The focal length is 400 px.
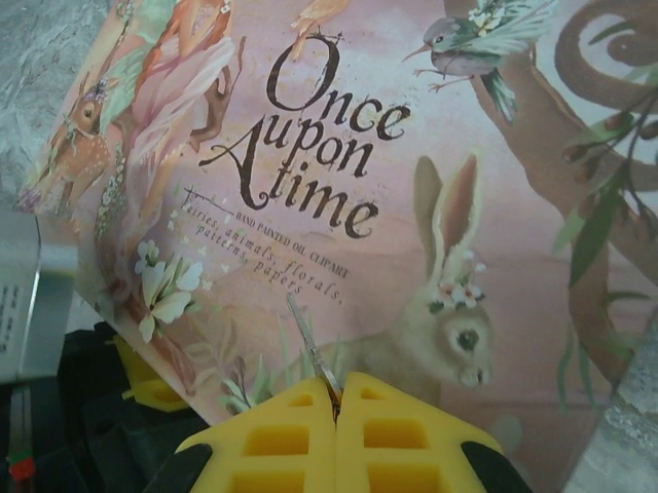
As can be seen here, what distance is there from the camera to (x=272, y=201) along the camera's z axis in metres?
0.124

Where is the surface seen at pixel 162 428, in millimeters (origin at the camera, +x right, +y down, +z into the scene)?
(-54, 59, 129)

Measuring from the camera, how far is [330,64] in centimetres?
12.7

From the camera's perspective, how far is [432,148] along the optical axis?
0.103m

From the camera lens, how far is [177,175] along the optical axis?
143 millimetres

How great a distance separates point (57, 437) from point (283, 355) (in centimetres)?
7.4

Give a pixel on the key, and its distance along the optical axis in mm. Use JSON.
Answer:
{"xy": [309, 345], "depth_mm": 107}

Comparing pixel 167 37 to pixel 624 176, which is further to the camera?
pixel 167 37

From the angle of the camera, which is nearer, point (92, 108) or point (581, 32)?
point (581, 32)

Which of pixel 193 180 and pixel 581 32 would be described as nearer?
pixel 581 32

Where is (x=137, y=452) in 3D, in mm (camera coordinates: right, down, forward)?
(-61, 65, 125)

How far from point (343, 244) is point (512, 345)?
0.157 ft

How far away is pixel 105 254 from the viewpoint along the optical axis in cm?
15.4

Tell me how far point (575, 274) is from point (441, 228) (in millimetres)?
30

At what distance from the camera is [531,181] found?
0.294 ft

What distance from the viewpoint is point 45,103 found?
393mm

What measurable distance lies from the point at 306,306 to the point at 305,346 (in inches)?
0.42

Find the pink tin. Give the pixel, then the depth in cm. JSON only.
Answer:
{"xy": [432, 185], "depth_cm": 10.2}

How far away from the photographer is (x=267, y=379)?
0.111 metres
